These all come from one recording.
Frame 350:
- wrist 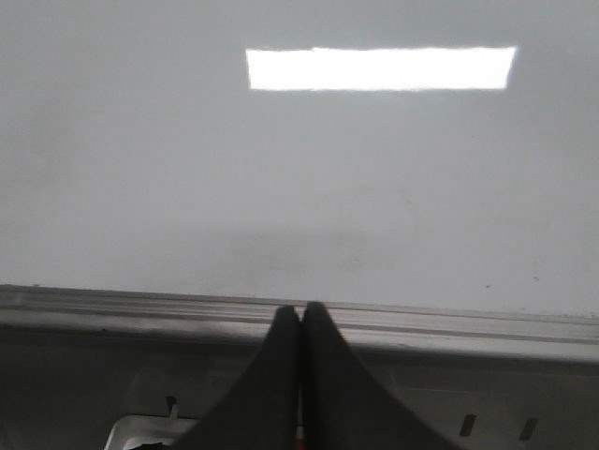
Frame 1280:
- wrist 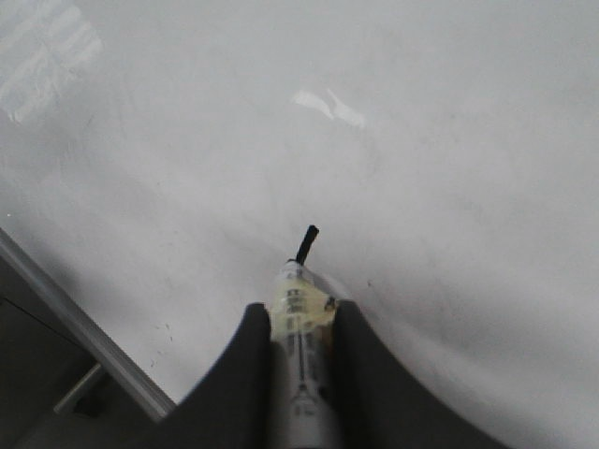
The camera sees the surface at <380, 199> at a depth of 179 millimeters.
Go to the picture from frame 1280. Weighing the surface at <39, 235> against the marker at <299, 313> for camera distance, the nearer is the marker at <299, 313>.
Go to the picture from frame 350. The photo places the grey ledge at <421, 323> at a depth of 203 millimeters.
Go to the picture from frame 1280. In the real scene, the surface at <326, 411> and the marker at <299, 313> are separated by 26 millimeters, point to point.
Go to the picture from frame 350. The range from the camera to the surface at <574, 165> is 211 millimeters.
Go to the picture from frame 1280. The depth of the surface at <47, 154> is 323 millimeters.
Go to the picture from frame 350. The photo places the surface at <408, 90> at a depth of 223 millimeters.
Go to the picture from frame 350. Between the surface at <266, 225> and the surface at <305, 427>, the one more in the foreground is the surface at <305, 427>.
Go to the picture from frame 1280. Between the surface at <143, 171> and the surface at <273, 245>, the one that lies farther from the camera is the surface at <143, 171>.
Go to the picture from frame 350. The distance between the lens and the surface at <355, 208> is 215 millimeters.
